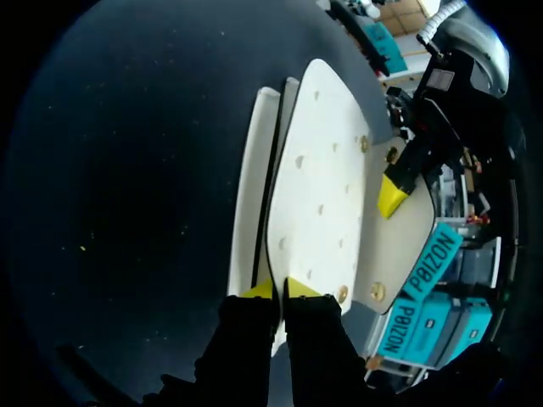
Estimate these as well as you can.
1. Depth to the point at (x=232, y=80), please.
approx. 11.0 cm
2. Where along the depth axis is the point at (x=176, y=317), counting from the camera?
approx. 8.5 cm
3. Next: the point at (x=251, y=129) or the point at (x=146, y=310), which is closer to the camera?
the point at (x=146, y=310)
